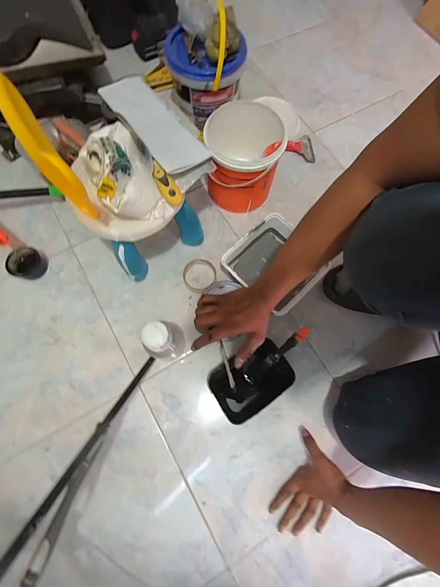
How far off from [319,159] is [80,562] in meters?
1.093

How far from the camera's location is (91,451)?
1.440 feet

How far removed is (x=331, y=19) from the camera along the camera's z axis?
0.988 m

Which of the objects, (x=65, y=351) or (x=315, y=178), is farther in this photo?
(x=315, y=178)

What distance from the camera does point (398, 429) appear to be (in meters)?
0.445

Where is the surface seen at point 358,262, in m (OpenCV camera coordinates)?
(0.148, -0.033, 0.290)

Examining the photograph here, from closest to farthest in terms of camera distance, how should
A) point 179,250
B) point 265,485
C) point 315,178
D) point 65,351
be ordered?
point 265,485 → point 65,351 → point 179,250 → point 315,178

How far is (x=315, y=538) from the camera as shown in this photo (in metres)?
0.549

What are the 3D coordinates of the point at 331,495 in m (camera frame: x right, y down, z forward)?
(0.203, 0.369, 0.498)

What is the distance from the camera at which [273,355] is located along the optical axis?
0.592 meters

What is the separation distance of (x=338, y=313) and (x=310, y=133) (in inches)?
22.77

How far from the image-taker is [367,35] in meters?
0.949

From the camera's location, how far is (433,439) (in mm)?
419

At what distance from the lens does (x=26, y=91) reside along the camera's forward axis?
0.680 meters

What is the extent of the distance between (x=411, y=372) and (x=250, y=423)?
33.1 cm

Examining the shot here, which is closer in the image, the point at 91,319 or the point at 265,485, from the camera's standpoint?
the point at 265,485

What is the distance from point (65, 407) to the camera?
0.597 metres

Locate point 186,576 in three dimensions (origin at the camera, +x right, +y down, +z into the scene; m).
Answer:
(-0.064, 0.533, 0.515)

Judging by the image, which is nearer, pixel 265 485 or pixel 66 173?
pixel 66 173

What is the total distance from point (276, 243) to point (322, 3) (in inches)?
39.24

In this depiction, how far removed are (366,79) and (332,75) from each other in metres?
0.111

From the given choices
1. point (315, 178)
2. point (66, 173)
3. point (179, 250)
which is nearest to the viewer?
point (66, 173)

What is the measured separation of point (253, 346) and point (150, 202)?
316 mm
